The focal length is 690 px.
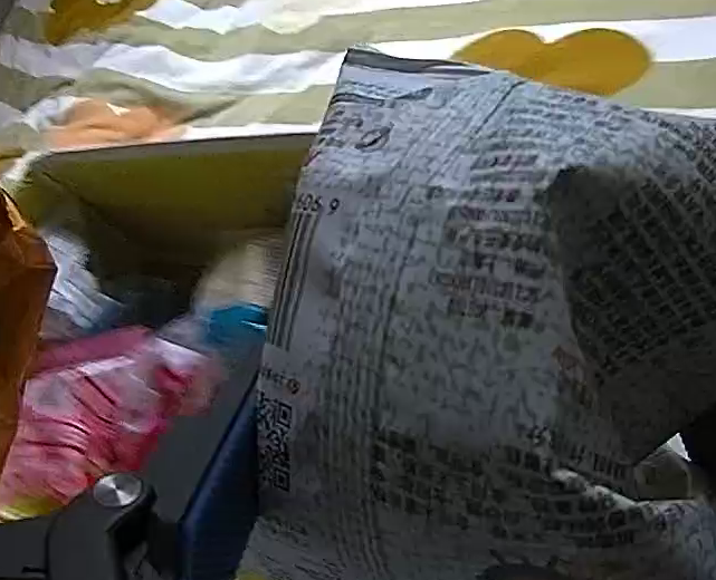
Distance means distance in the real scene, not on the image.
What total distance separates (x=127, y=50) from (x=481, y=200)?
1.139 m

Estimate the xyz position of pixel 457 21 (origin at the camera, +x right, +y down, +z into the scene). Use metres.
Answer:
(0.124, -0.348, 0.835)

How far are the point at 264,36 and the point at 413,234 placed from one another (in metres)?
1.005

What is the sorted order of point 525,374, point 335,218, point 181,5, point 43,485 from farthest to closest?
point 181,5, point 43,485, point 335,218, point 525,374

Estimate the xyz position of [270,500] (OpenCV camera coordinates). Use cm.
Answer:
(-1.4, 3.3, 10.3)

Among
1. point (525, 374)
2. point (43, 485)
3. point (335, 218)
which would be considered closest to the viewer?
point (525, 374)

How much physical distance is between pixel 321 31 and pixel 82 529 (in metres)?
0.965

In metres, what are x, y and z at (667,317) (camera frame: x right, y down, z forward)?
(0.038, 0.004, 0.079)

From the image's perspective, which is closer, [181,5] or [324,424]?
[324,424]

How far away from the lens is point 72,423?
1.186 feet

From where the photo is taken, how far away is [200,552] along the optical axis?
3.07 inches

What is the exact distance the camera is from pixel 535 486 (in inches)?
2.89

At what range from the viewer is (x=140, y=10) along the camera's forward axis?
3.709ft

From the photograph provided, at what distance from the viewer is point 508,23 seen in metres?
0.788

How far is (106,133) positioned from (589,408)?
1025 millimetres

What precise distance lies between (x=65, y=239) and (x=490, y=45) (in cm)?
56.0

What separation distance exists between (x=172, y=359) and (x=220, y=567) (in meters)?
0.304

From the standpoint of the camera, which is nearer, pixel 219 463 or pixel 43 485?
pixel 219 463

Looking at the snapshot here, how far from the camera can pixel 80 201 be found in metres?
0.481

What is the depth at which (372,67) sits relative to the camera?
107 mm

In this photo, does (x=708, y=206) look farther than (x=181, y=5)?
No

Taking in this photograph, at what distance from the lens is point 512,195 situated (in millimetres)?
78

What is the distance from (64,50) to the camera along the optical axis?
1.125 meters
